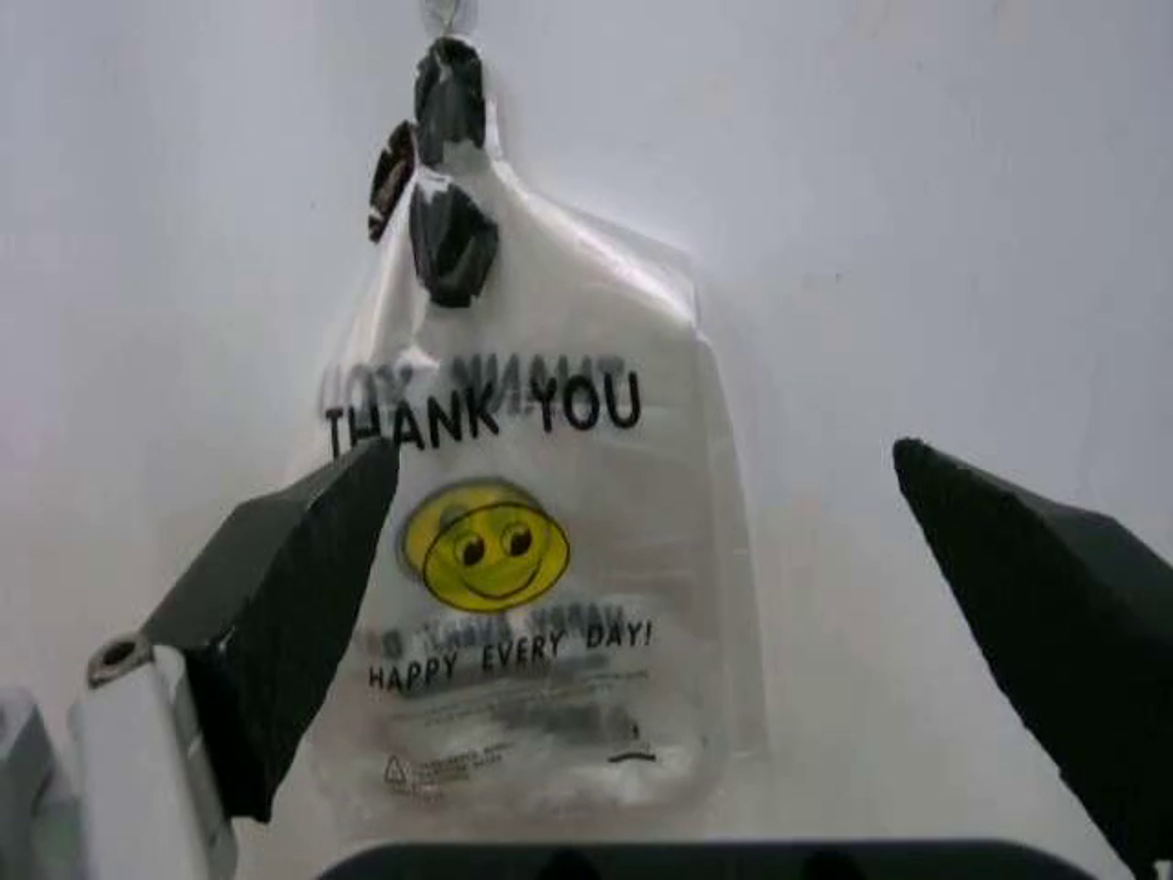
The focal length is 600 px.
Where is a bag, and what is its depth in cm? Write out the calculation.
Pixel: (536, 668)
Endpoints: (309, 443), (727, 416)
Apparent size = √((727 − 309)² + (443 − 416)²) = 419 px
True size ≈ 29.6 cm
Distance from the camera = focal length × true size ÷ apparent size = 600 × 29.6 ÷ 419 = 42.4 cm
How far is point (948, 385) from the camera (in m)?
0.37
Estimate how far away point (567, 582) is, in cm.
44.6
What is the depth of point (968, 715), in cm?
40.9
